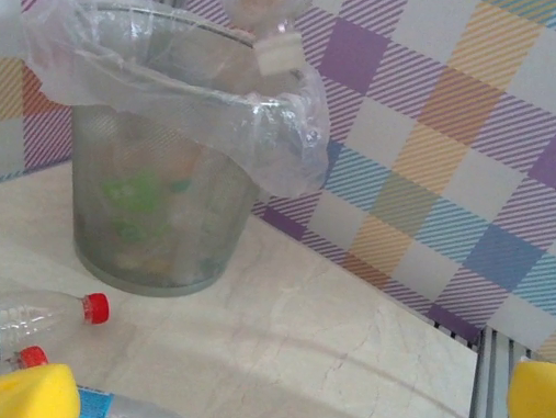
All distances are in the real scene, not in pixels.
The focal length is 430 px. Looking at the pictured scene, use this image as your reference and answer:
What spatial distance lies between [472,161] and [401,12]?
0.238 metres

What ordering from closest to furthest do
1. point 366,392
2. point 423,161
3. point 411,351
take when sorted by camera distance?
point 366,392 < point 411,351 < point 423,161

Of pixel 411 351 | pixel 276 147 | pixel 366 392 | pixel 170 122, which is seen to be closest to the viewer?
pixel 170 122

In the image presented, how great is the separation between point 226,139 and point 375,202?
0.389 m

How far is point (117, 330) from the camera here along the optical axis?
18.81 inches

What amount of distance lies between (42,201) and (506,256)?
696 millimetres

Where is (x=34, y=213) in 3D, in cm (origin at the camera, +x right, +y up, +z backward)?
(-33.1, -0.6, -59.1)

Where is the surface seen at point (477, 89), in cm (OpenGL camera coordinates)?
(28.0, 16.8, -60.0)

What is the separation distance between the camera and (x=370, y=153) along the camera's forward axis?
70.1 centimetres

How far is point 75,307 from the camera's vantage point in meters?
0.444

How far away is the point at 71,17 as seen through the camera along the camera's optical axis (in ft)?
1.310

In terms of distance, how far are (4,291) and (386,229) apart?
0.554m

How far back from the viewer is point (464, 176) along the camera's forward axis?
0.647 meters

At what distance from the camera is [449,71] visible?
1.998 ft

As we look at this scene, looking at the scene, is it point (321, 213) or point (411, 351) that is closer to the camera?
point (411, 351)

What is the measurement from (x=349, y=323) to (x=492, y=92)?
38.0 cm

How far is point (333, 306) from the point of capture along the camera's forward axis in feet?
2.058

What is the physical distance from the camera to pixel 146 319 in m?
0.503

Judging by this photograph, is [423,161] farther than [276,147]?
Yes

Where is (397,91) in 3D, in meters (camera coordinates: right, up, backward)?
(0.180, 0.177, -0.650)

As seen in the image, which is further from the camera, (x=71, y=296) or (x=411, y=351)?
(x=411, y=351)

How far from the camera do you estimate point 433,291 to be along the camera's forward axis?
0.732 m

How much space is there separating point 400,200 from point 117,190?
17.58 inches
